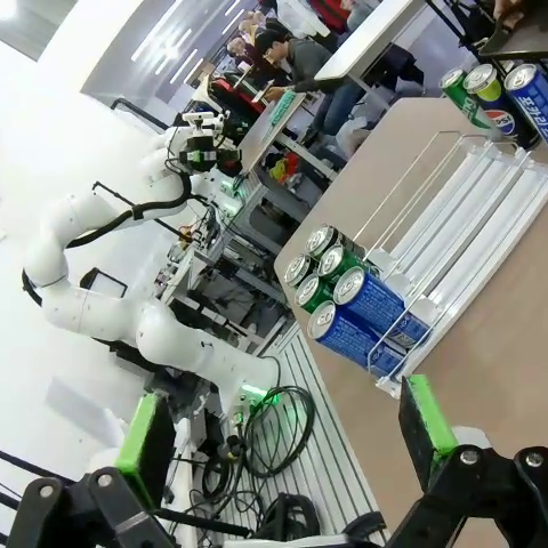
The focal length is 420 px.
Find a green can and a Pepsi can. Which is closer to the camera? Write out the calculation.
Green can: at (314, 291), depth ≈ 55.3 cm
Pepsi can: at (333, 328), depth ≈ 47.9 cm
Compare the depths: 47.9 < 55.3
Answer: Pepsi can
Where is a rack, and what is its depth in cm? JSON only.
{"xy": [464, 219], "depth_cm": 58.3}
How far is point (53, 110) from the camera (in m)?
3.323
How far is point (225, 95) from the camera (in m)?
3.577
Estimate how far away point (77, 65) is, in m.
3.211
